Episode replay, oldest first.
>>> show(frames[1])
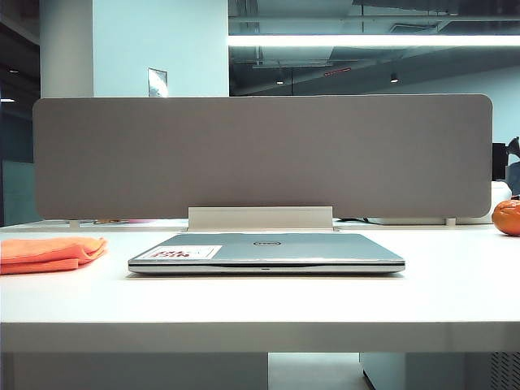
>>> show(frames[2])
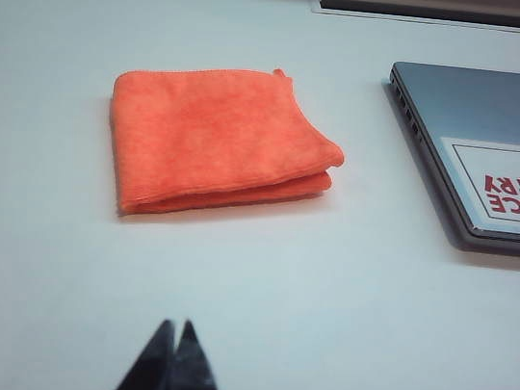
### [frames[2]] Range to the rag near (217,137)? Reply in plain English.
Depth: 31.6 cm.

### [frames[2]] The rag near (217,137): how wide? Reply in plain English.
I'd estimate 15.2 cm.

